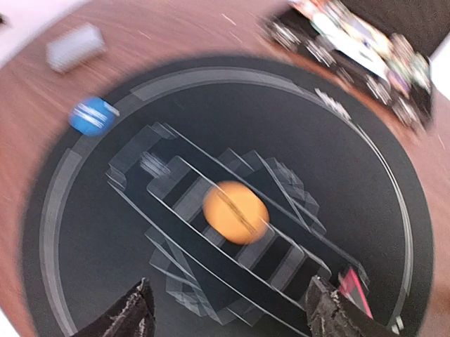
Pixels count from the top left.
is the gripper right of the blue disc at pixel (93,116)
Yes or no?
yes
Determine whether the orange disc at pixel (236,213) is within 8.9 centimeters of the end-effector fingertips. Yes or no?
no
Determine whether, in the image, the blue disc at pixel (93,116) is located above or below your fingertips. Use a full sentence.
The blue disc at pixel (93,116) appears above the fingertips in the image.
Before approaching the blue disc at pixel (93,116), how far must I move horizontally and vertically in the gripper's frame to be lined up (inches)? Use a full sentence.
To center the blue disc at pixel (93,116) on the tool axis, the gripper moves 6.4 inches left and 1.7 inches up.
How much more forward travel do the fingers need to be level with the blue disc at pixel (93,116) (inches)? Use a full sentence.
Along where the gripper points, the separation between its tips and the blue disc at pixel (93,116) is 7.3 inches.
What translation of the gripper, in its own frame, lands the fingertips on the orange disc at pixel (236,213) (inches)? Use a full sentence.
Using the gripper's own axes, the move from the fingertips to the orange disc at pixel (236,213) is 0.2 inches right, 1.4 inches down and 4.5 inches forward.
